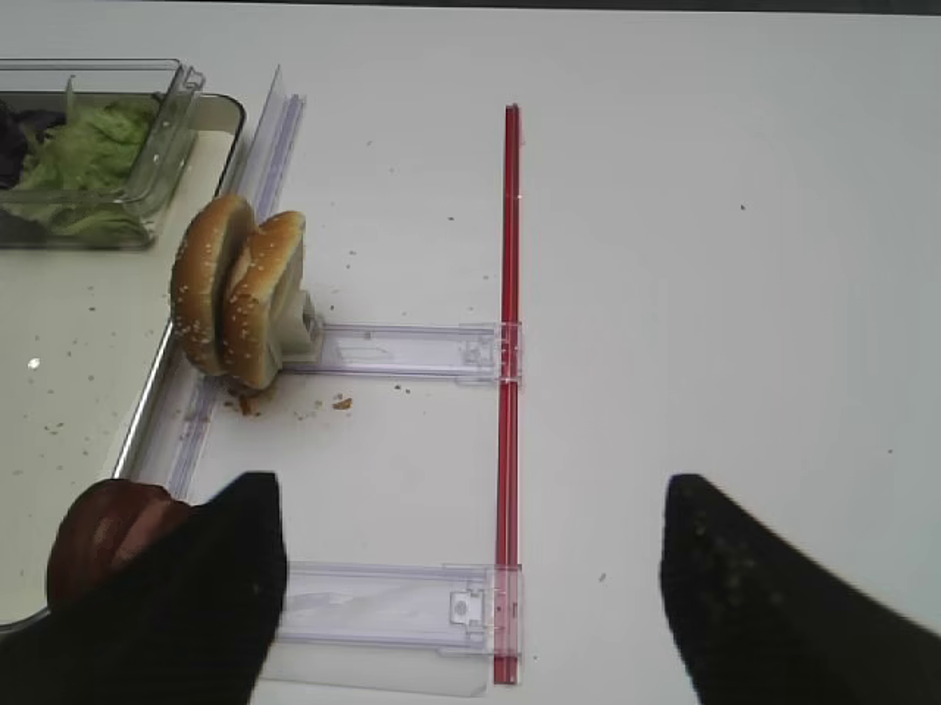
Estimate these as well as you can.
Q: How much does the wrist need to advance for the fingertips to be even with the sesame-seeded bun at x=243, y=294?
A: Along where the gripper points, the separation between its tips and the sesame-seeded bun at x=243, y=294 is 20.4 centimetres.
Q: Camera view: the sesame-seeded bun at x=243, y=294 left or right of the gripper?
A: Measured against the claw, the sesame-seeded bun at x=243, y=294 lies left.
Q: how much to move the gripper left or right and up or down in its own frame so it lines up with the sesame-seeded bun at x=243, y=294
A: To center the sesame-seeded bun at x=243, y=294 on the tool axis, the gripper moves 10.1 centimetres left and 2.8 centimetres down.
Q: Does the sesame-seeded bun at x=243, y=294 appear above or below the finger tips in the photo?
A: The sesame-seeded bun at x=243, y=294 appears above the finger tips in the photo.
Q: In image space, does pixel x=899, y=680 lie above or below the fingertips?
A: In the image, pixel x=899, y=680 is below the fingertips.
